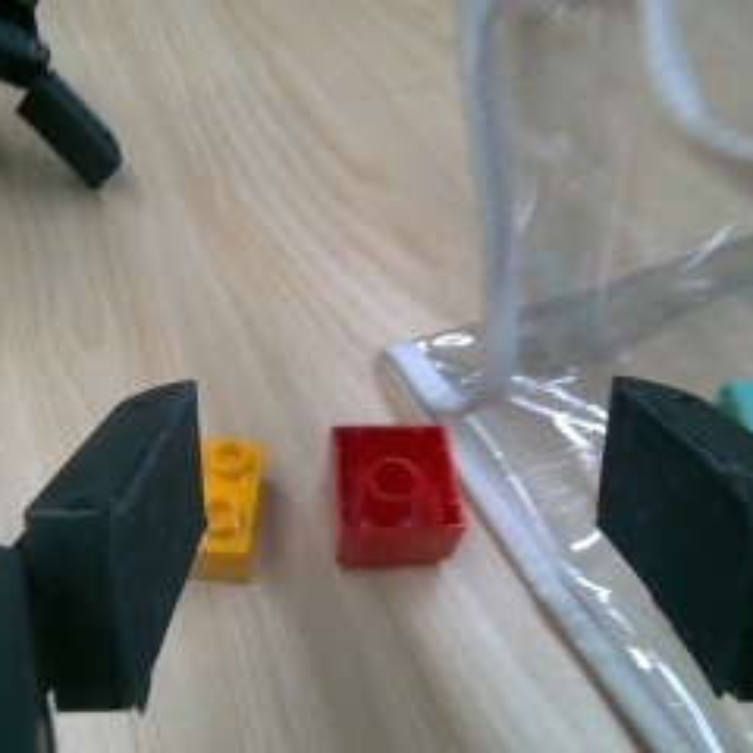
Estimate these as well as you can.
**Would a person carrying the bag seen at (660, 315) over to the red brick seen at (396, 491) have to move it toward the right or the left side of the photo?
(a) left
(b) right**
(a)

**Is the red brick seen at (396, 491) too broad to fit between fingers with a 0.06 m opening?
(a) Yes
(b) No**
(b)

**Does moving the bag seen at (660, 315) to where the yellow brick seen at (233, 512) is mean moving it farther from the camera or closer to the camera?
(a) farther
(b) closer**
(b)

